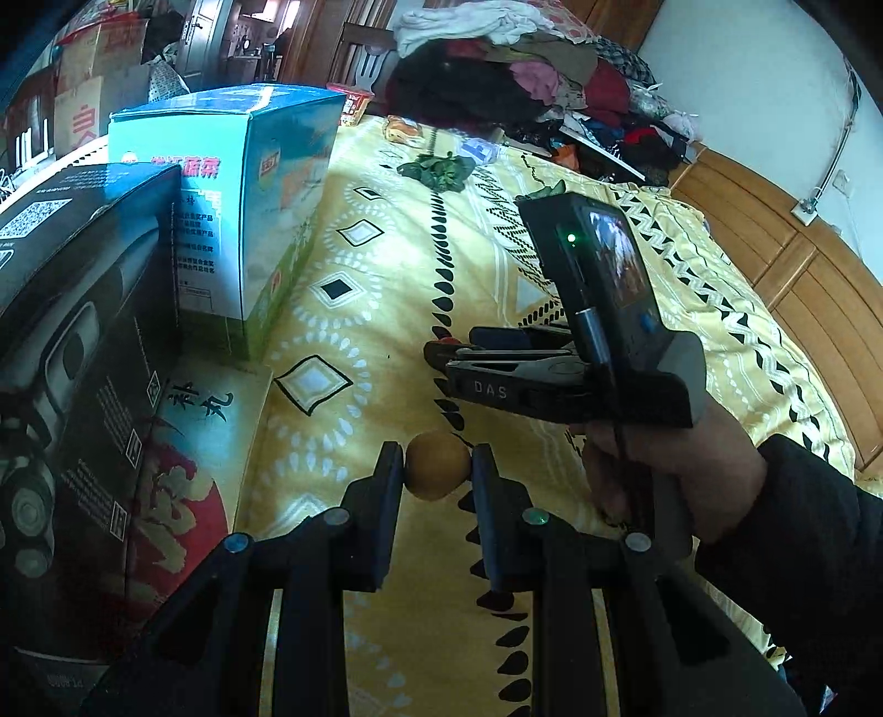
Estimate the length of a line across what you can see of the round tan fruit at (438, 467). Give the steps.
Real size: about 2.5 cm
Opposite edges: (438, 430), (438, 500)
Apparent size = 500 - 430 = 70 px
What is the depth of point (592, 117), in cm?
103.9
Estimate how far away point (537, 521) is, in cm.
7.4
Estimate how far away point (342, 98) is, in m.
0.179
